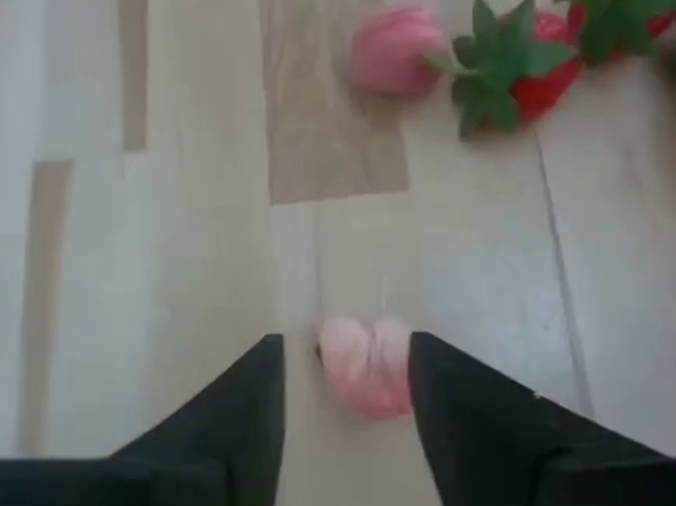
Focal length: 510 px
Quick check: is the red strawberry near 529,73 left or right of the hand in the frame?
right
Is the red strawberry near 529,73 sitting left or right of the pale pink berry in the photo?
right
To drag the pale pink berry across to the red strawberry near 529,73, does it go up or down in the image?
up
